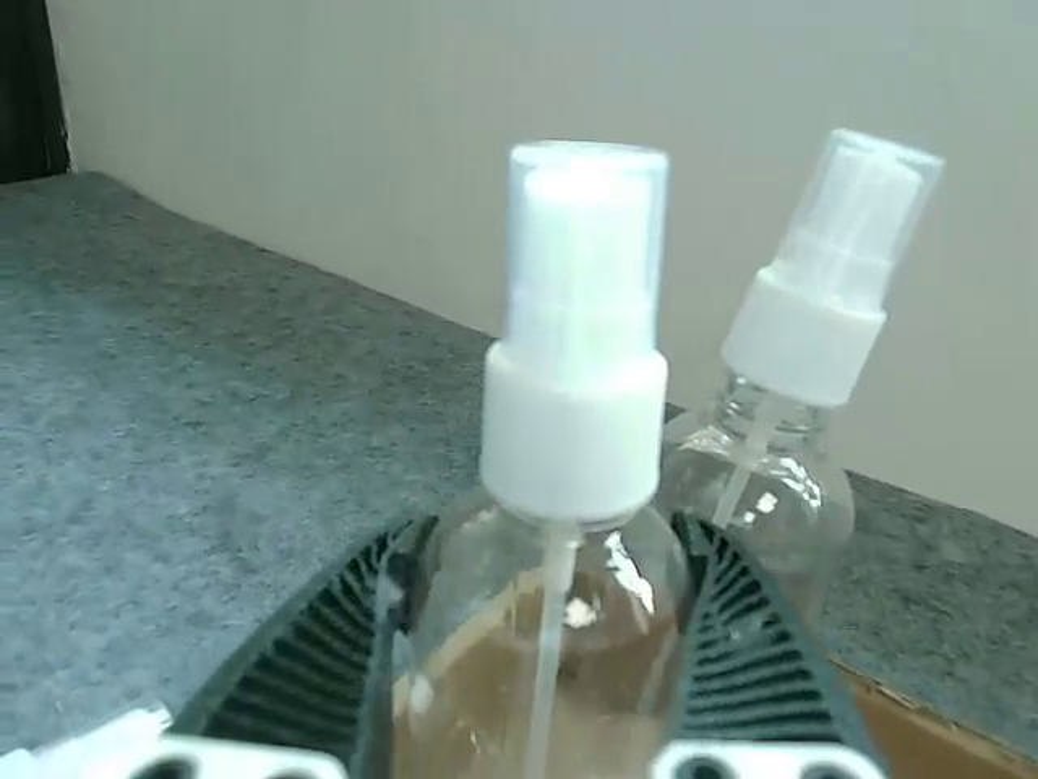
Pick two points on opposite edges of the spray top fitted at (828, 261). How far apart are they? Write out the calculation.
Real size ≈ 1.6 cm
Edges: (783, 240), (886, 288)
Size in pixels = √((886 − 783)² + (288 − 240)²) = 114 px
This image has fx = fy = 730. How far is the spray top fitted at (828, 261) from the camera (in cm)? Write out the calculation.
Depth = focal length × real size / size in pixels = 730 × 1.6 / 114 = 10.2 cm
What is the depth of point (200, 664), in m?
0.19
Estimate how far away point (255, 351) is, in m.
0.34
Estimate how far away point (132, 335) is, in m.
0.34
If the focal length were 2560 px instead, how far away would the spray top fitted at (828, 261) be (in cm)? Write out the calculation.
Depth = focal length × real size / size in pixels = 2560 × 1.6 / 114 = 35.9 cm
